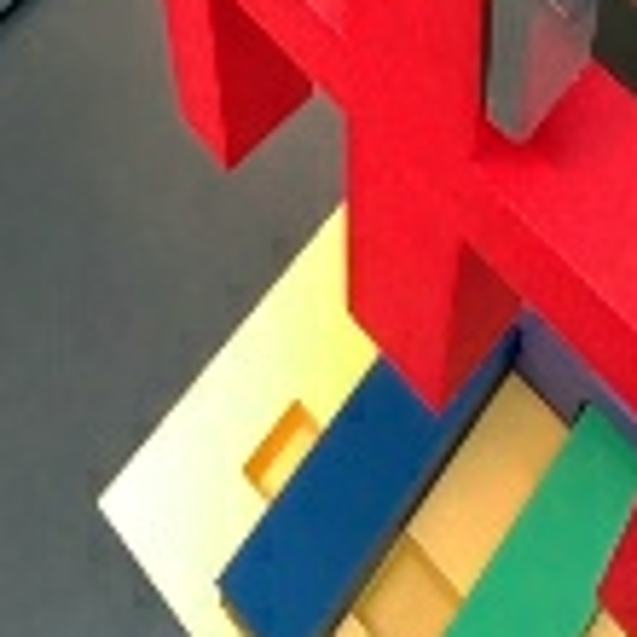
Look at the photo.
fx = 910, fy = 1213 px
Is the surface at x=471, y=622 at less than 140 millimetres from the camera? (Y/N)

N.

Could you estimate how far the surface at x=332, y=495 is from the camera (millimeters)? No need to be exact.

351

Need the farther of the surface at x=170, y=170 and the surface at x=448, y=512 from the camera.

surface at x=170, y=170

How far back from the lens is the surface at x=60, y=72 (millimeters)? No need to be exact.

522

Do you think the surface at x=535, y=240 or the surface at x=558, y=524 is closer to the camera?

surface at x=535, y=240

